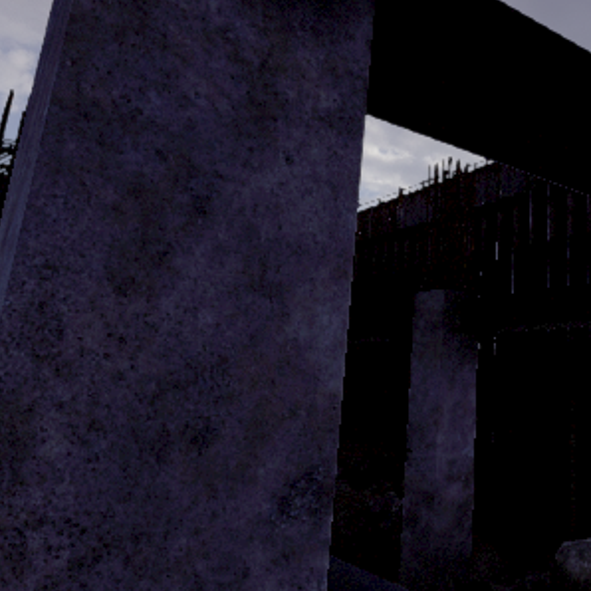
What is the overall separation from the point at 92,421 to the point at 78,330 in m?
0.14

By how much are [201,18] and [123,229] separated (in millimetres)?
445

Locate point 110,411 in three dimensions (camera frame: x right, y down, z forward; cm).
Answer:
(-28, 18, 111)

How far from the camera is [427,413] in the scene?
7833mm

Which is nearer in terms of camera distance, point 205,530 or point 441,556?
point 205,530

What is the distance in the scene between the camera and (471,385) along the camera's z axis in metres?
7.92

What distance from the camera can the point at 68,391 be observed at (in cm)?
109

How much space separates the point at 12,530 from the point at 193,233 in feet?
1.70

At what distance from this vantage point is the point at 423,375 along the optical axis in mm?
8002

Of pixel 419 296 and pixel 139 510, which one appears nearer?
pixel 139 510

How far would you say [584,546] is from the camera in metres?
7.04

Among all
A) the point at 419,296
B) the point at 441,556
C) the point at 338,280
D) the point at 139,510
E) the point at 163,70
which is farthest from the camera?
the point at 419,296

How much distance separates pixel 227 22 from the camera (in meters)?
1.26

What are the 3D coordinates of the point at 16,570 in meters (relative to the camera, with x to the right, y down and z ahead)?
(-0.38, 0.38, 1.05)

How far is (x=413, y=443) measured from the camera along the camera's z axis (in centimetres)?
800

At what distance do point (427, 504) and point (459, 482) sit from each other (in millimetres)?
462

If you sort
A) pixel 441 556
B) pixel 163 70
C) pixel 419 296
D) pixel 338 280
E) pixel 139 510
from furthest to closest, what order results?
pixel 419 296 → pixel 441 556 → pixel 338 280 → pixel 163 70 → pixel 139 510

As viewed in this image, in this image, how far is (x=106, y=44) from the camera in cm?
115

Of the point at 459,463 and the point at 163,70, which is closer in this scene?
the point at 163,70

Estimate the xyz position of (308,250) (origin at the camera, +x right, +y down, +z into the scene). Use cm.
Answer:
(3, -9, 130)

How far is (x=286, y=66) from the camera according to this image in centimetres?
131

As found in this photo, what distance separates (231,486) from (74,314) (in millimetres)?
398

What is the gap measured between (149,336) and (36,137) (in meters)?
0.41
